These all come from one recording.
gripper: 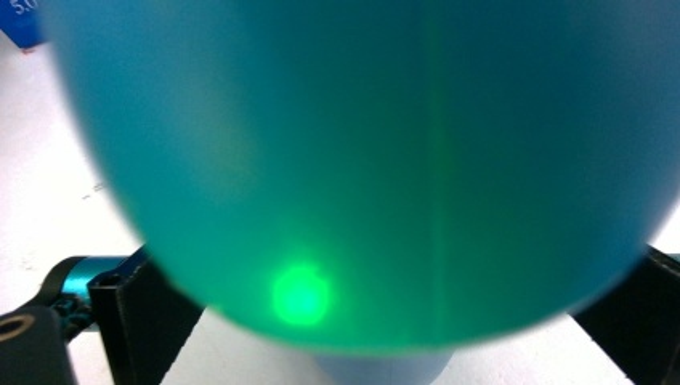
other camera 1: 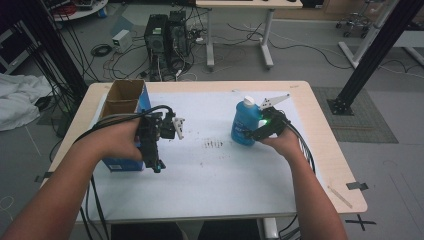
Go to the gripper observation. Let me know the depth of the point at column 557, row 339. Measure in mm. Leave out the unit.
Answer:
145
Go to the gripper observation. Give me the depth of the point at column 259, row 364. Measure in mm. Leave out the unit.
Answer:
151
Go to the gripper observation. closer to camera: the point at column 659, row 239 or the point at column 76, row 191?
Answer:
point at column 659, row 239
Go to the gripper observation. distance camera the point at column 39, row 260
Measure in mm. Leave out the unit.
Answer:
188
